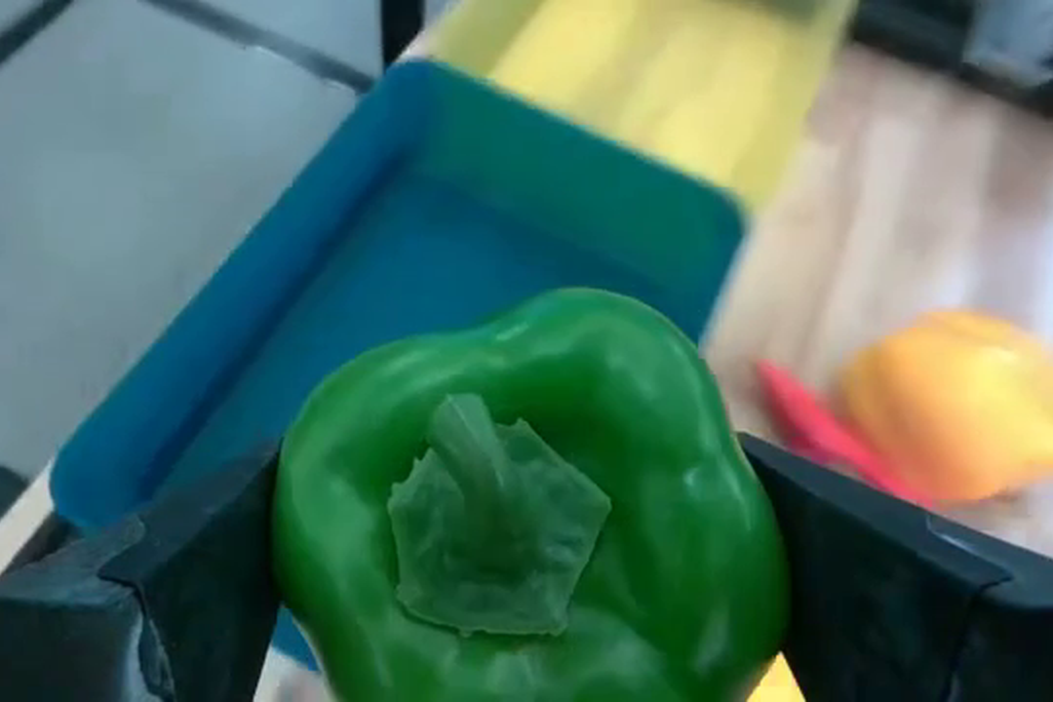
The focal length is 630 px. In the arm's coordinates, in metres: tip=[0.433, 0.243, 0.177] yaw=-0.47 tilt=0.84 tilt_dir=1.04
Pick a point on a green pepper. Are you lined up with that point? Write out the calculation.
Green pepper: pixel (531, 527)
Spot straight below the gripper: (513, 467)
Error right in the picture ~ -0.002 m
Error up in the picture ~ -0.017 m
Picture right, in the arm's axes = (cos(yaw), sin(yaw)) = (cos(-0.47), sin(-0.47)) = (0.892, -0.453)
Picture up, in the arm's axes = (-sin(yaw), cos(yaw)) = (0.453, 0.892)
Move = error right * picture right + error up * picture up = -0.002 * (0.892, -0.453) + (-0.017) * (0.453, 0.892) = (-0.009, -0.014) m
New position = tip + move = (0.433, 0.243) + (-0.009, -0.014) = (0.424, 0.229) m
Distance to move = sqrt((-0.009)**2 + (-0.014)**2) = 0.017 m
Lined up (within 0.02 m)? 0.017 < 0.02, so yes
